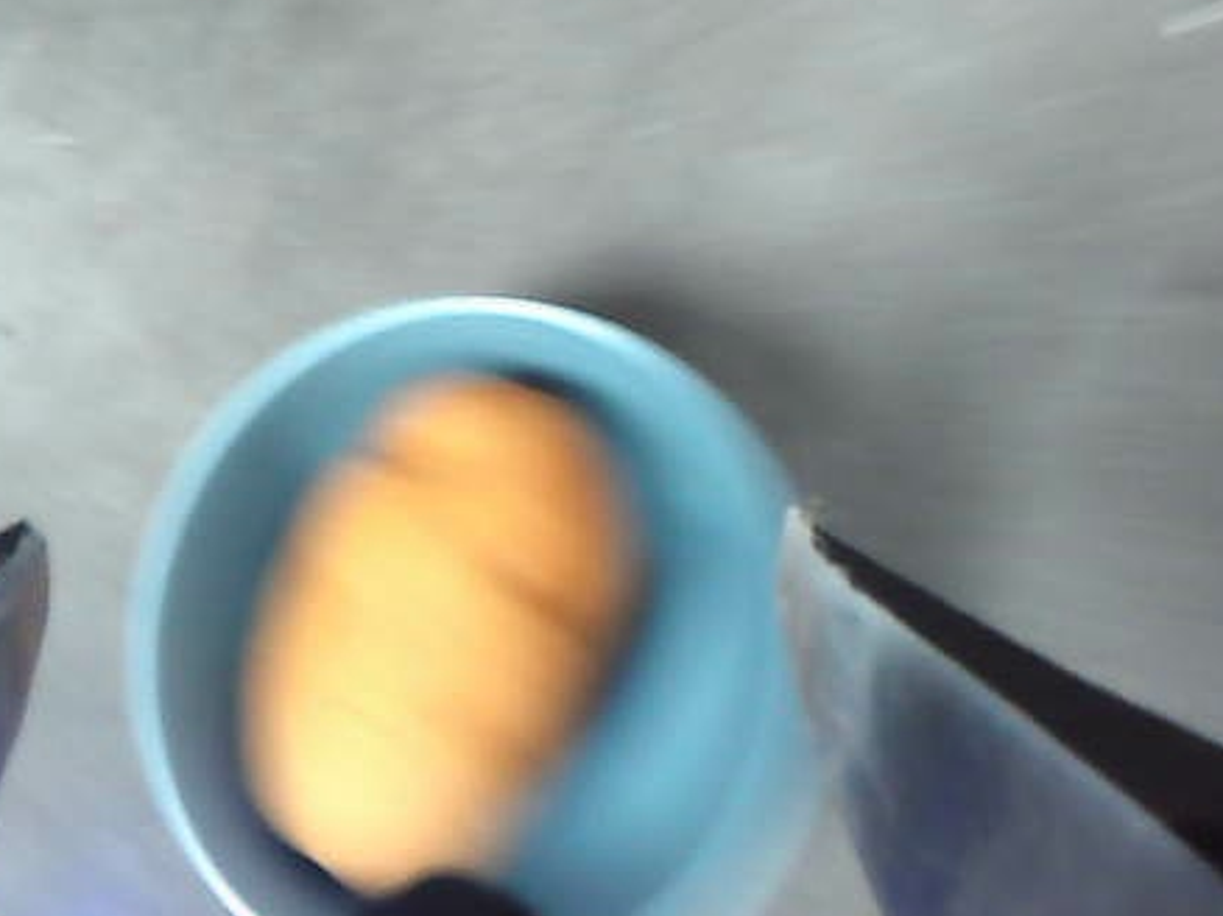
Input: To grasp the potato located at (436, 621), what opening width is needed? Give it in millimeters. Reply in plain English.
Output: Width-wise, the potato located at (436, 621) comes in at 69mm.
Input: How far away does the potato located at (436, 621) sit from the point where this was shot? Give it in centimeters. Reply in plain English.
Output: From the lens, the potato located at (436, 621) is about 21.5cm away.
